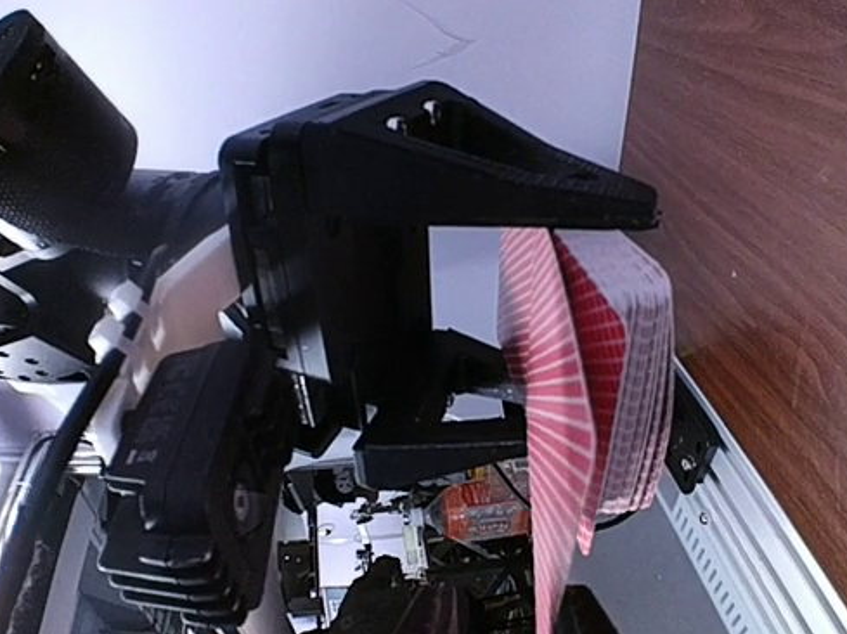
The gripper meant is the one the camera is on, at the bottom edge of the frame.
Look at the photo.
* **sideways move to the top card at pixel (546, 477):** right by 1 centimetre
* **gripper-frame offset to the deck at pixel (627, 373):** right by 2 centimetres / up by 3 centimetres / forward by 3 centimetres
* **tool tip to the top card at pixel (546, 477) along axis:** 5 centimetres
